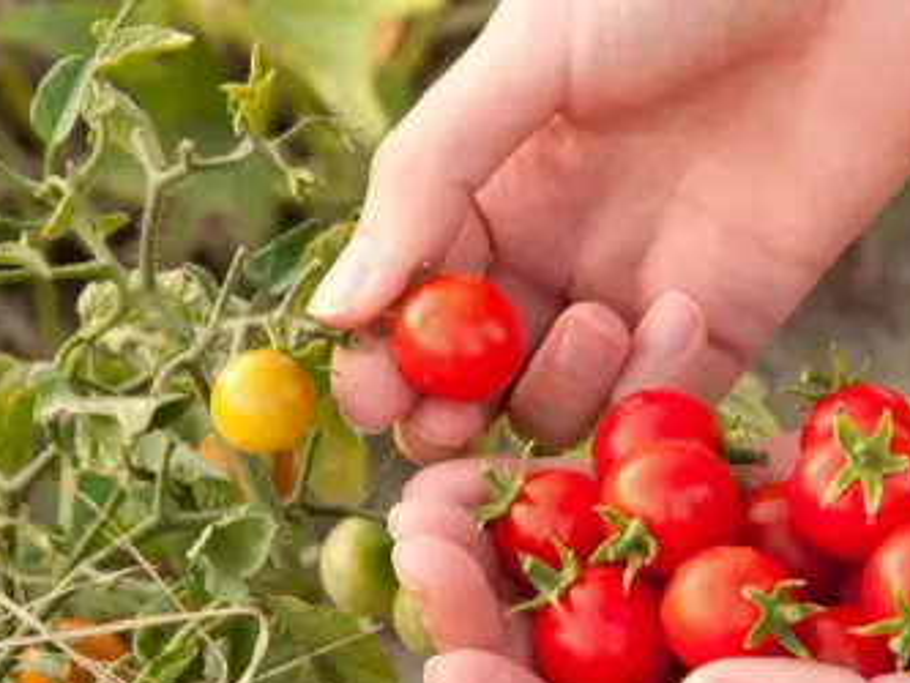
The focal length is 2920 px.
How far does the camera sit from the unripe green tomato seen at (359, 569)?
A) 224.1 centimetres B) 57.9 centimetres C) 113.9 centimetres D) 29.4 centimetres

B

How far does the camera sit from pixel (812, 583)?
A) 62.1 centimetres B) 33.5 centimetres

A

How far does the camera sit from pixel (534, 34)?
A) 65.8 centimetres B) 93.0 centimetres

A

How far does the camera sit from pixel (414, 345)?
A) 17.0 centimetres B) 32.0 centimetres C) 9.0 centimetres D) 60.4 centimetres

D

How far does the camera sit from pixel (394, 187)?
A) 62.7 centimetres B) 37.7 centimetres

A

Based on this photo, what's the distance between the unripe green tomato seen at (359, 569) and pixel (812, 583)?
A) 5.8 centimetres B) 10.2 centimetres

B

